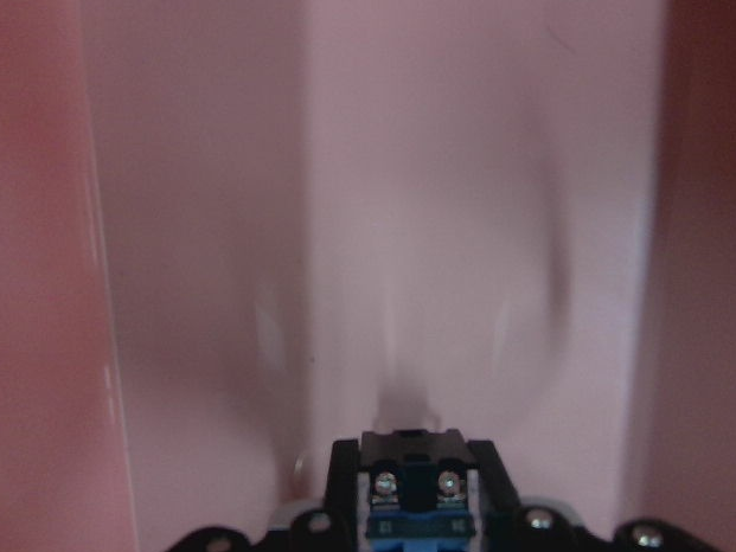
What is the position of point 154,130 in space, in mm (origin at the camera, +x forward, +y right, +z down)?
(150, -58, -39)

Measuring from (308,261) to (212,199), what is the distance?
1.25 inches

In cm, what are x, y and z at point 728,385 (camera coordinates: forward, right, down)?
(17.1, 11.3, 3.4)

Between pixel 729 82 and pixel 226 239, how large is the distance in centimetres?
14.7

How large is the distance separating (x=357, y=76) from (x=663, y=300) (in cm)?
11.1

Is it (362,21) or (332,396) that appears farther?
(332,396)

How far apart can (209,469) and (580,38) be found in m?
0.165

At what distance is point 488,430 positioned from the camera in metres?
0.172

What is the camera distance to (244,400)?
0.546 ft

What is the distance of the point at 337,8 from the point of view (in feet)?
0.477

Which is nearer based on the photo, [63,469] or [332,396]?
[63,469]

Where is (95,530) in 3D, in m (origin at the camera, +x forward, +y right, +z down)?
(0.157, -0.078, 0.073)

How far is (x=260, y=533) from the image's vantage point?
0.577 ft

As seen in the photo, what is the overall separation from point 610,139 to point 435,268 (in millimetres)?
61

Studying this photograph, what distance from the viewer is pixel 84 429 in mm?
153

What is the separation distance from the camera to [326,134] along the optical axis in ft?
0.498

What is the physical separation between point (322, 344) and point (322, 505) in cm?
5.1

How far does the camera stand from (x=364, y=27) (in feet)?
0.481

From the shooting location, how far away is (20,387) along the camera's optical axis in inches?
4.99

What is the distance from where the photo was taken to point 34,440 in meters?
0.132
